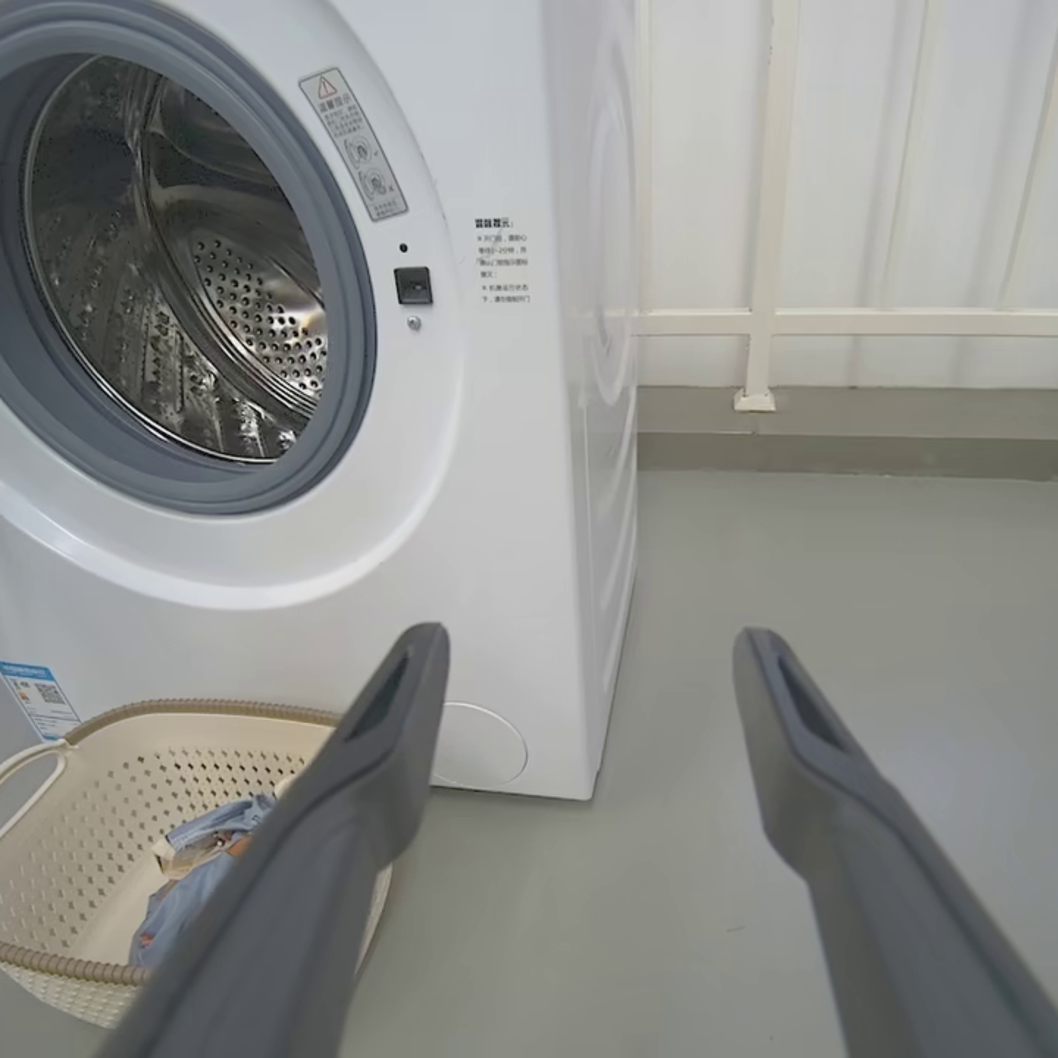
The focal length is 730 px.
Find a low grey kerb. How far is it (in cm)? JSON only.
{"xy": [1024, 432], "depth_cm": 108.6}
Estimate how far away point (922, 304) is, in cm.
112.5
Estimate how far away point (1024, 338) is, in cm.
117.7
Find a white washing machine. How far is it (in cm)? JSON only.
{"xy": [510, 516], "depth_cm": 47.9}
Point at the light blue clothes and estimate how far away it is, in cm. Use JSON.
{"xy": [194, 867], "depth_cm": 49.2}
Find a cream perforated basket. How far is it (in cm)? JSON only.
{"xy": [56, 853], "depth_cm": 54.8}
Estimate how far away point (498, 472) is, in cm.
46.5
